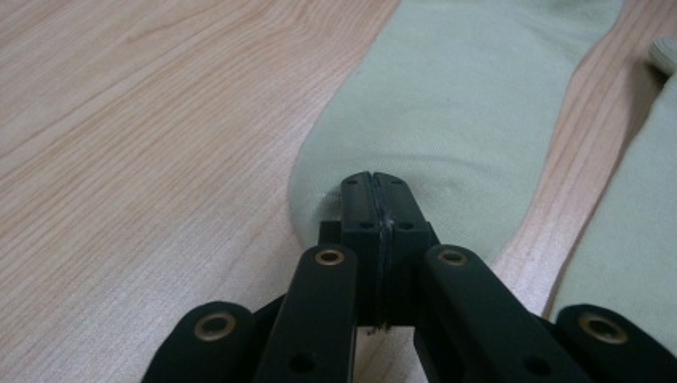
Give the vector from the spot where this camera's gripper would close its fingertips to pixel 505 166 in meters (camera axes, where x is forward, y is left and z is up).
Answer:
(0.009, -0.050, 0.016)

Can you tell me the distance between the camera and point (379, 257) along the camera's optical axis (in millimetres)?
73

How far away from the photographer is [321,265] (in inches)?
2.66

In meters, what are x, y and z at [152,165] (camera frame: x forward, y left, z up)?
(0.120, 0.065, 0.009)

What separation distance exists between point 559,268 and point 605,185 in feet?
0.126

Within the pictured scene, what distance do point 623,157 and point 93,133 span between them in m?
0.193

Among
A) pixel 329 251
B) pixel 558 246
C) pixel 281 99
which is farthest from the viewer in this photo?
pixel 281 99

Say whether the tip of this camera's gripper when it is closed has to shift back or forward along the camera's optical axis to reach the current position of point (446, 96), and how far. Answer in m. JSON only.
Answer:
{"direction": "forward", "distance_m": 0.020}

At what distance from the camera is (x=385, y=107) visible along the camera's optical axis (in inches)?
4.89

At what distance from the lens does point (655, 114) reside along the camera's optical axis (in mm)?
127

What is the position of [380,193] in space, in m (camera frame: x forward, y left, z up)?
(0.088, -0.011, 0.000)

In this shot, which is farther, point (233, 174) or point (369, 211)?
point (233, 174)

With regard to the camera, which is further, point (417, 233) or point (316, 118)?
point (316, 118)

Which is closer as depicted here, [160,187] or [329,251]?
[329,251]

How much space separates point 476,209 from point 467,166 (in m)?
0.015

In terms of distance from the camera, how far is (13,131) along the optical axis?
125 millimetres

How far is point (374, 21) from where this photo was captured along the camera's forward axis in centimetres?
15.2

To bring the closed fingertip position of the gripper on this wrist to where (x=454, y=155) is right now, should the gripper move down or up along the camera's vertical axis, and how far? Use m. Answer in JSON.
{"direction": "up", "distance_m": 0.019}

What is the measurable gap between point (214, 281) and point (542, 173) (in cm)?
11.6

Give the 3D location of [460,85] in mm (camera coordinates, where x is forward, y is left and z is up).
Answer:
(136, -48, 42)

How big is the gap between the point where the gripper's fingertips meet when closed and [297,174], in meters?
0.028

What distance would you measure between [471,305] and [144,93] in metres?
0.136

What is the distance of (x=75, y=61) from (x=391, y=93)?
5.04 inches

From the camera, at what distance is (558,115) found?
5.25 inches

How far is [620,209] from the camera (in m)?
0.117

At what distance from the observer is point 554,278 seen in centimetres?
10.7

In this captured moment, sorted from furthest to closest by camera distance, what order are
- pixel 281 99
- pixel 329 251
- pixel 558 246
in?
pixel 281 99 > pixel 558 246 > pixel 329 251
